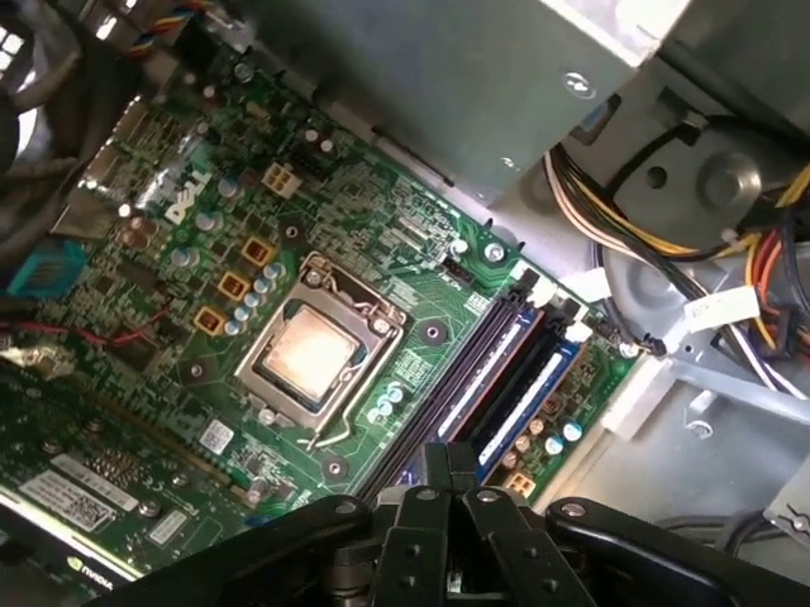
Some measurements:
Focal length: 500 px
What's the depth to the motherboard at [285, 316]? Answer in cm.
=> 21.5
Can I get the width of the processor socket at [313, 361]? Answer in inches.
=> 2.0
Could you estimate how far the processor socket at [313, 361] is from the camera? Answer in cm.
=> 21.5
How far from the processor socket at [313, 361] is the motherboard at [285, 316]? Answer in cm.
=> 2.2
